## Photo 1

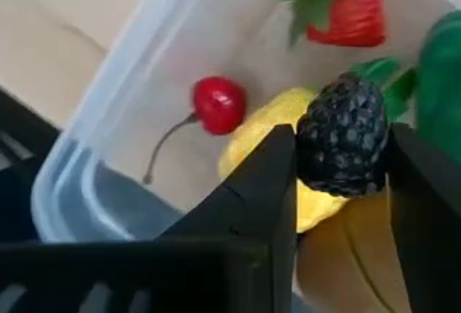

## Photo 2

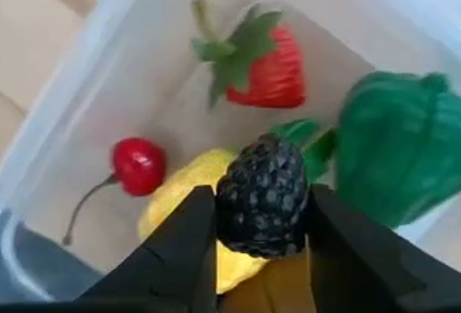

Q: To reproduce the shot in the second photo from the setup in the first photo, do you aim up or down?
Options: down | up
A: up
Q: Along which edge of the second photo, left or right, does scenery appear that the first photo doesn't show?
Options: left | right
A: right
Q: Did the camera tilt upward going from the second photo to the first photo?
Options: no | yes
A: no
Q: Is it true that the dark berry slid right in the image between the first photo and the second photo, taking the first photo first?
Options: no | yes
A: no
